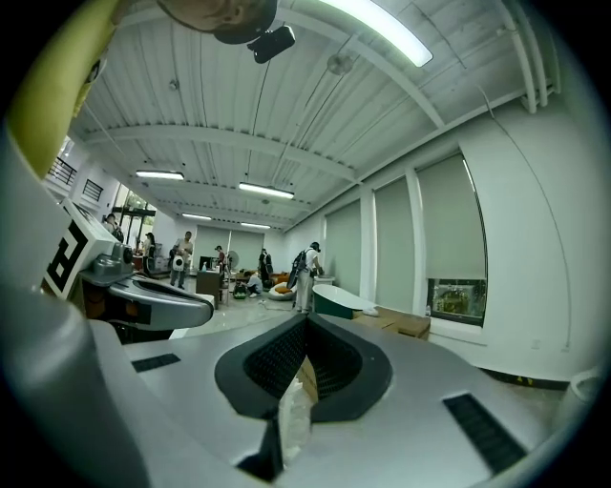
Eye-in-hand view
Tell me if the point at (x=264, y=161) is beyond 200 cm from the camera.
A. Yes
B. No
A
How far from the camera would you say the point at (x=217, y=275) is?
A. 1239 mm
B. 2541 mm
B
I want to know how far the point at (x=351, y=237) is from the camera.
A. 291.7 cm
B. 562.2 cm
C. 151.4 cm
A
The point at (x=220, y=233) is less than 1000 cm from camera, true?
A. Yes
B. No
A
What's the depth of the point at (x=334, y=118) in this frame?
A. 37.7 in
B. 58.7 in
B
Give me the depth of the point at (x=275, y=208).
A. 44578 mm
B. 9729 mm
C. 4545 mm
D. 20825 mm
C
